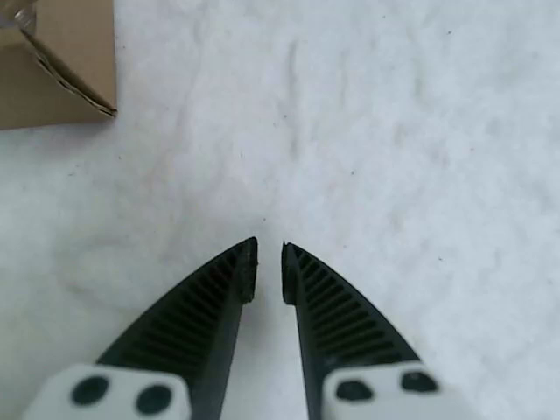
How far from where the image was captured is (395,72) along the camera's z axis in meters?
0.179

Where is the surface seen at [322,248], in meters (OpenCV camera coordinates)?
(0.020, 0.018, 0.169)

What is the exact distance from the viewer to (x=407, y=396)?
0.074 metres

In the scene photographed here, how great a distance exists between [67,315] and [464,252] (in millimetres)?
168

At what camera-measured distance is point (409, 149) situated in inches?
6.88

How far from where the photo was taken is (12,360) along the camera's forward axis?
162 millimetres

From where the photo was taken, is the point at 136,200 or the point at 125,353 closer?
the point at 125,353

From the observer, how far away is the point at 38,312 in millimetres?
166

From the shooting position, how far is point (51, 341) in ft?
0.538

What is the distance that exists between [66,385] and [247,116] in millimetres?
129

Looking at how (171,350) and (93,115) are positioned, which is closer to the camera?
(171,350)

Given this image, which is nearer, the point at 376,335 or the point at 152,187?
the point at 376,335

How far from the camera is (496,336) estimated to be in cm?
16.3

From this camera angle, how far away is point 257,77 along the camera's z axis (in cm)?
17.9

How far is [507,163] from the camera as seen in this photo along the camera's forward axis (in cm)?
17.3

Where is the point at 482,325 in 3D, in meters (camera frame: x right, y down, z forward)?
(0.085, 0.049, 0.164)

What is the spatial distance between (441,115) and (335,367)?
133 mm

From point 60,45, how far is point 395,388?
134 mm

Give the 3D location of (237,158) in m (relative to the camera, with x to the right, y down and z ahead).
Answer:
(-0.016, -0.021, 0.174)

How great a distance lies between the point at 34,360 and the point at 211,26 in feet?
0.532

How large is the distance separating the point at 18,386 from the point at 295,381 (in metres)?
0.112
